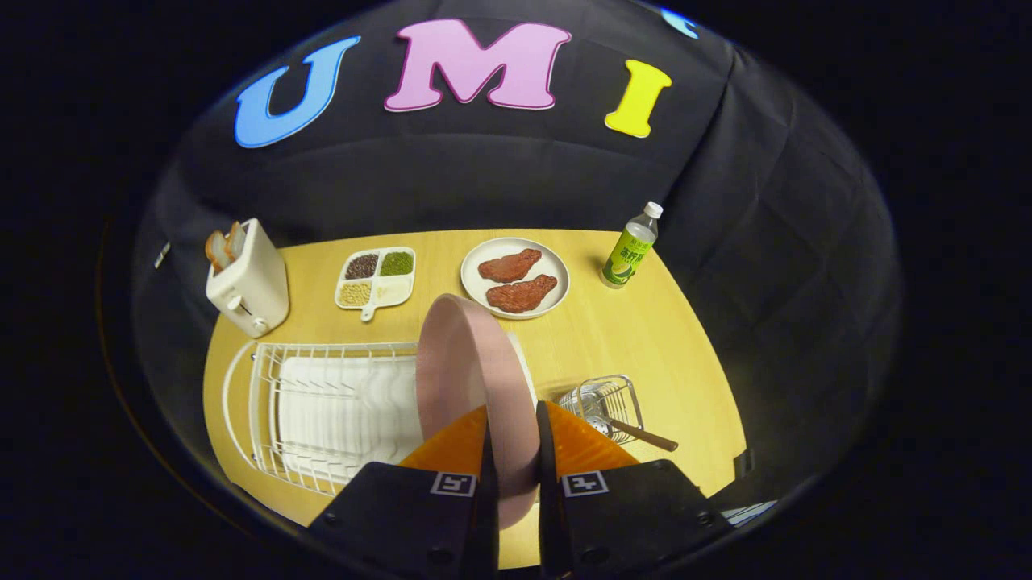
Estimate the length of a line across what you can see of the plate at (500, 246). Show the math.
Real span: about 20.0 cm
Edge pixels: (461, 278), (568, 278)
Span in the image = 568 - 461 = 107 px
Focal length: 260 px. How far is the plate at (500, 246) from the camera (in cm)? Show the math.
Depth = focal length * real span / span in the image = 260 * 20.0 / 107 = 48.6 cm
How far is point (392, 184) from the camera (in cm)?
47.5
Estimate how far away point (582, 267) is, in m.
0.55
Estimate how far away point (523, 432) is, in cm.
9.3
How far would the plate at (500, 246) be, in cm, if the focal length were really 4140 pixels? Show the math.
Depth = focal length * real span / span in the image = 4140 * 20.0 / 107 = 773.8 cm
